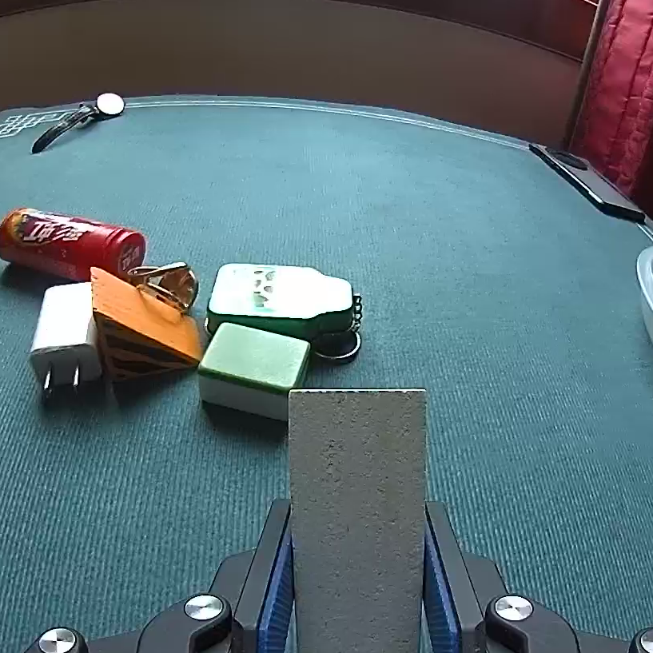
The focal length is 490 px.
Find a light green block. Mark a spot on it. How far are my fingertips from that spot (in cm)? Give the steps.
Where the fingertips would meet: at (353, 512), depth ≈ 13.1 cm
Light green block: at (248, 368), depth ≈ 18.2 cm
Forward = object depth − fingertip depth = 18.2 − 13.1 = 5.1 cm
Right of the fingertips ≈ -3.9 cm
Down from the fingertips ≈ -4.1 cm
Total distance = √(forward² + right² + down²) = √(5.1² + (-3.9)² + (-4.1)²) = 7.6 cm
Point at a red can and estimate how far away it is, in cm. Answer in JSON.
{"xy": [62, 245], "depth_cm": 20.8}
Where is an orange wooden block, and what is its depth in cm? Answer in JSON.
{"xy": [146, 336], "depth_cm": 17.8}
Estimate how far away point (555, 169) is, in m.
0.50
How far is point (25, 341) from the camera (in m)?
0.20
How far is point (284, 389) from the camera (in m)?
0.18
